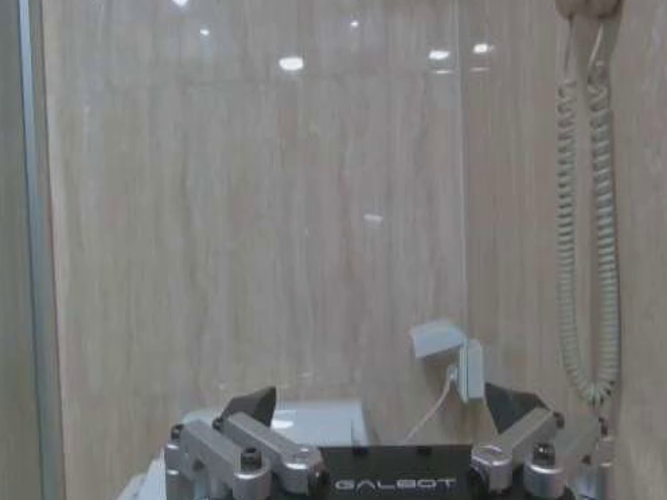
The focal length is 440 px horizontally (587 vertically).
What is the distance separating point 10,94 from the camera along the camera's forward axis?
932 millimetres

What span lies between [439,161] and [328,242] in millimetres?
270

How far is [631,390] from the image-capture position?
337mm

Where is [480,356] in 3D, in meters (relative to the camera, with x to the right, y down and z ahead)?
(0.282, 0.152, 0.806)

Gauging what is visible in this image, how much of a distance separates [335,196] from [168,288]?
1.275ft

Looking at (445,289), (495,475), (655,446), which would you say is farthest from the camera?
(445,289)

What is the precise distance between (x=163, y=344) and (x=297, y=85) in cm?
50.8

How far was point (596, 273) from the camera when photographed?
362 mm

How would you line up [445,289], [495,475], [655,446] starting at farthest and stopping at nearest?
[445,289] → [655,446] → [495,475]

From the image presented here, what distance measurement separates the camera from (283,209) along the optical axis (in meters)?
0.951

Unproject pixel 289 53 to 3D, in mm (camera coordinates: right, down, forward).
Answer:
(-90, -316, 947)

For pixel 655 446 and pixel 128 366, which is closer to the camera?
pixel 655 446

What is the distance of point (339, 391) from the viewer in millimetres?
935

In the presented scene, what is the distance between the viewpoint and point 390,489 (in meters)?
0.120

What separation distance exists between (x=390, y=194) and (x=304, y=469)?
0.835 m

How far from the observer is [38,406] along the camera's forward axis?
0.970m

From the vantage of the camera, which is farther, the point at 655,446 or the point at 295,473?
the point at 655,446

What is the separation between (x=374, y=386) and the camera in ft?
3.053

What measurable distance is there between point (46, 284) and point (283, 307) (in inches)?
20.07

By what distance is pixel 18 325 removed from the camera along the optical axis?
937mm

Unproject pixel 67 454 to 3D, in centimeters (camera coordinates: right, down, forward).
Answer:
(-57.2, 33.4, 97.4)

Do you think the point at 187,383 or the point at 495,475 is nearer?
the point at 495,475

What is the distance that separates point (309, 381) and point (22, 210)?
0.651 m
